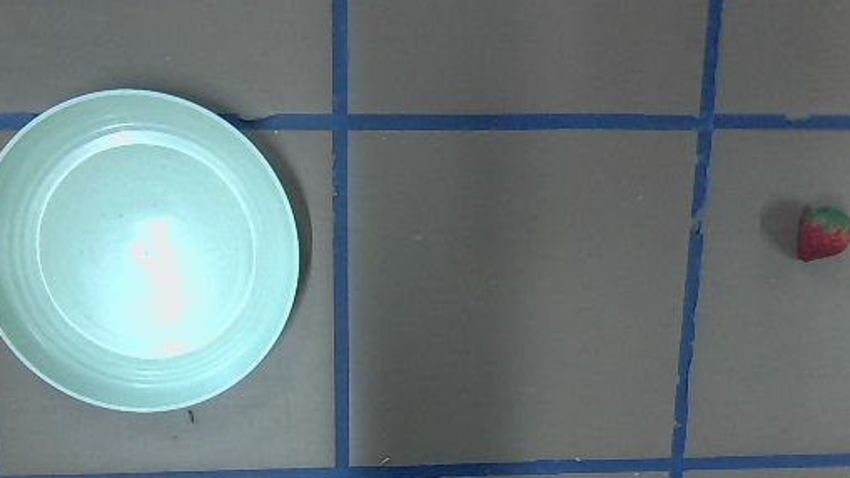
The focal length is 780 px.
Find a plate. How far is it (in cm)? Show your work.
Location: (137, 243)
Opposite edges: (135, 91), (135, 410)
Span in the image = 410 − 91 = 319 px
Real span ≈ 19.6 cm
Depth = focal length × real span / span in the image = 780 × 19.6 / 319 = 47.9 cm
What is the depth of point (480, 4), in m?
0.48
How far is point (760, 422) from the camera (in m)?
0.55
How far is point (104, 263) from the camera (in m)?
0.49
